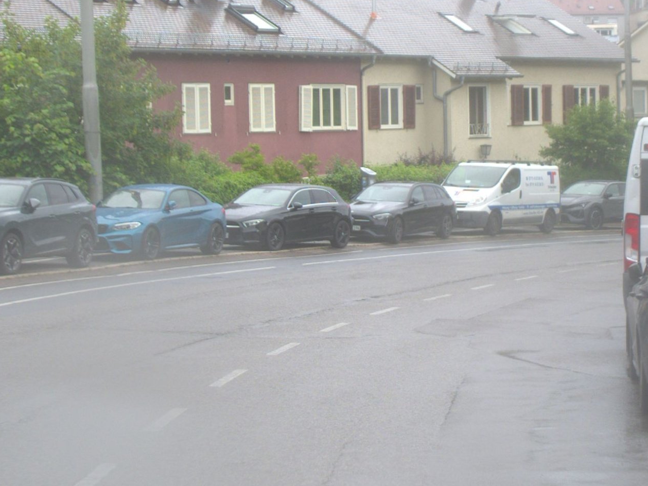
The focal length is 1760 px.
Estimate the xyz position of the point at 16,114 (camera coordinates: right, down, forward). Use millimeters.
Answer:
(-6668, -2761, 38002)

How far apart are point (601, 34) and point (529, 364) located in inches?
2060

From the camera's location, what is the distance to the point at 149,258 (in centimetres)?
3427

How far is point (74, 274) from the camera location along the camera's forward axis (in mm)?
30002

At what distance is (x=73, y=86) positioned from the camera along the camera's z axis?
37.8 meters

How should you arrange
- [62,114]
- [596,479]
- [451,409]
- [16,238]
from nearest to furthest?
[596,479]
[451,409]
[16,238]
[62,114]

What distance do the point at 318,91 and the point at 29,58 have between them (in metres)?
19.2

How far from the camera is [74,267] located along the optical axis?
31.2 meters

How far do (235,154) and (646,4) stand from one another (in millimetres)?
21080

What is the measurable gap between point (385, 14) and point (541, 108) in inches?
278

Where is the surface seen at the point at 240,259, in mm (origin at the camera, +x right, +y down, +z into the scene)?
(-1686, 341, 35738)

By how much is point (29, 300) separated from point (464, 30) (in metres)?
40.6

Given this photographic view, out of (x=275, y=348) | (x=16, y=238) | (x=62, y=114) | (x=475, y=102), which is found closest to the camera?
(x=275, y=348)

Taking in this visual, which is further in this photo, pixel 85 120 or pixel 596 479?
pixel 85 120

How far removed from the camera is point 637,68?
224 feet

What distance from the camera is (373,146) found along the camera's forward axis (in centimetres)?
5804

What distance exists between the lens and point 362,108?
57540mm

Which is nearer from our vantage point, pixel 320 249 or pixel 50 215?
pixel 50 215

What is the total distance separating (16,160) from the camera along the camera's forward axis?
37455 millimetres

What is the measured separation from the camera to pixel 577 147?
6010cm

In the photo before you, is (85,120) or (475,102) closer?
(85,120)

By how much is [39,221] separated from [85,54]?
32.4 ft

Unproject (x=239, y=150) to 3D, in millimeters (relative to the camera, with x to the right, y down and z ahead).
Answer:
(-2568, -2778, 53330)
